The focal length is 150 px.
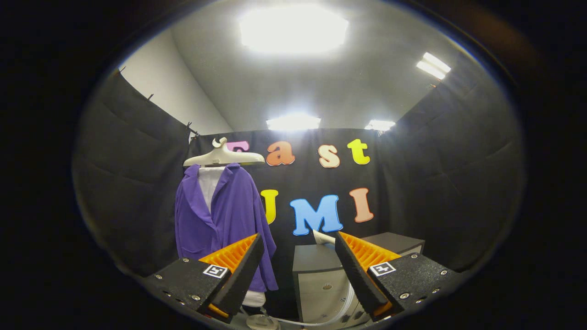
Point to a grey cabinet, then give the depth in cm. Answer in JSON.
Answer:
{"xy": [321, 270], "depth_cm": 37.9}

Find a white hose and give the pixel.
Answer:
(349, 300)

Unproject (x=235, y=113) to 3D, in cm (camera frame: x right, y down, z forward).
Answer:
(-127.4, -134.1, 266.4)

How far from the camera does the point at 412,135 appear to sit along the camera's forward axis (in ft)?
2.605

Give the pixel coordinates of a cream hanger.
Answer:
(224,157)

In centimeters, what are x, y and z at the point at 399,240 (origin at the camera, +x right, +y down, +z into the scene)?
(45.0, 35.6, 49.1)

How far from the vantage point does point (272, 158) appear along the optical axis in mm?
1169

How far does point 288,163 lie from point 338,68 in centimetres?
182.3

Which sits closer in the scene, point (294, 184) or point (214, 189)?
point (214, 189)

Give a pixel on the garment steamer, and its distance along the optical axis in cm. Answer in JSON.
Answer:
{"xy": [323, 238], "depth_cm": 67.4}

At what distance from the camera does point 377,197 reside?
3.371 feet

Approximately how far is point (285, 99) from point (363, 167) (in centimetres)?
204.3

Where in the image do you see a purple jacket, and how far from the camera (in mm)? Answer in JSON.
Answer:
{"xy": [220, 220], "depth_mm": 428}

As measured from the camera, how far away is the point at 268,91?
2162 millimetres

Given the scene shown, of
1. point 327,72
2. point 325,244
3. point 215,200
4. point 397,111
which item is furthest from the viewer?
point 397,111

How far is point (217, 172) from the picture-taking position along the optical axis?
500mm

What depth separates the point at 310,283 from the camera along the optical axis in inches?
13.77

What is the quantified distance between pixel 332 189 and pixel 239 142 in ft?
2.816

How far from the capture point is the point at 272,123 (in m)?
2.681

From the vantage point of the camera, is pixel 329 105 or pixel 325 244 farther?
pixel 329 105

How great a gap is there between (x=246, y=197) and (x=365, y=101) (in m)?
2.793

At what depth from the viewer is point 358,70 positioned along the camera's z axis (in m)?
1.600
